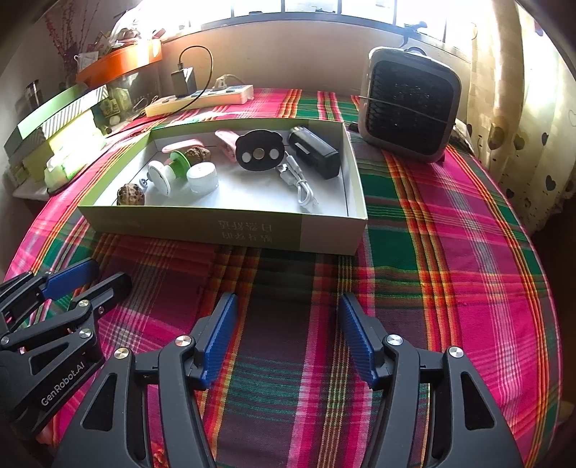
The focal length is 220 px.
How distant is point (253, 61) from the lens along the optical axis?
441mm

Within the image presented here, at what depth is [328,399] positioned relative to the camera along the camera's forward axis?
3.60 inches

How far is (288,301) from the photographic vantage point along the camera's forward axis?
0.419ft

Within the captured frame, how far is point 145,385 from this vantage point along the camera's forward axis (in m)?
0.060

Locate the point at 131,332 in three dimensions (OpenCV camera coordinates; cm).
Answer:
(-10.1, 5.9, 11.0)

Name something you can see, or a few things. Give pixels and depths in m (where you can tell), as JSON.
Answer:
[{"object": "small heater", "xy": [410, 104], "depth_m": 0.180}, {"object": "black charger", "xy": [315, 153], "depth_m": 0.181}, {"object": "white cable", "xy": [301, 184]}]

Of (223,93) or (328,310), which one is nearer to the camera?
(328,310)

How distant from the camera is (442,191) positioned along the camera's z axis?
196mm

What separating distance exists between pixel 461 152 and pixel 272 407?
43.8 centimetres

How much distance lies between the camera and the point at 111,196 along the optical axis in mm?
178

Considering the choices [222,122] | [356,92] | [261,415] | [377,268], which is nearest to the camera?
[261,415]

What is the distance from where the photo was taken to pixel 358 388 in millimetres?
94

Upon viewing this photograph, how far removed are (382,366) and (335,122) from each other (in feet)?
0.724

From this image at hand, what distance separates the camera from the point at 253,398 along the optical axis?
0.093 m

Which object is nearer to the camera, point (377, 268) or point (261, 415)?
point (261, 415)

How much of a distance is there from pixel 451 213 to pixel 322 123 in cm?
16.2

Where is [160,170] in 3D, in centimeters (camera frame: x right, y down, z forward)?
(-10.9, -6.1, 16.3)

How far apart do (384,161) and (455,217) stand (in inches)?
4.05
